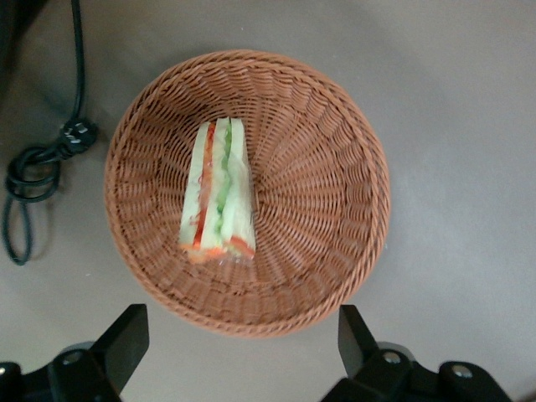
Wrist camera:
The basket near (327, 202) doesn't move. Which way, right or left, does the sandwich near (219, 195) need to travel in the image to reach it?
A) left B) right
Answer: B
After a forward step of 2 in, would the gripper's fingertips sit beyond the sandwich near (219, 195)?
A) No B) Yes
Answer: A
